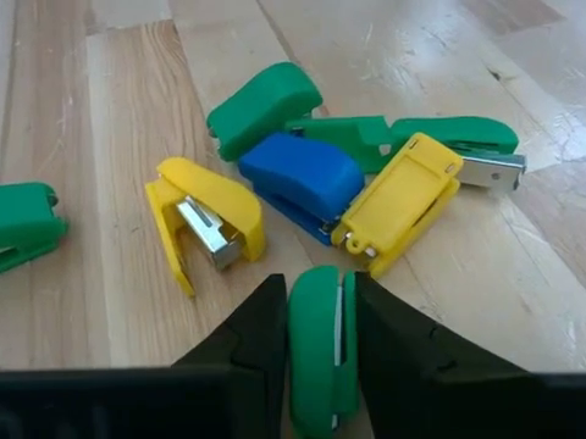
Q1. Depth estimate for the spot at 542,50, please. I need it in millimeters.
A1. 173 mm

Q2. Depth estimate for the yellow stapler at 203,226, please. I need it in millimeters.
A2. 112 mm

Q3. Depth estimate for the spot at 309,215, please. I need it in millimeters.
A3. 120 mm

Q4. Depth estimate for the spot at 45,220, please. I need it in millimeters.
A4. 116 mm

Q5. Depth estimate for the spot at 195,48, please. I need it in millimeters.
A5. 179 mm

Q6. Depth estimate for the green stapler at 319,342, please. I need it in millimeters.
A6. 87 mm

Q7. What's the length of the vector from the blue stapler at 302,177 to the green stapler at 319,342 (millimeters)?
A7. 46 mm

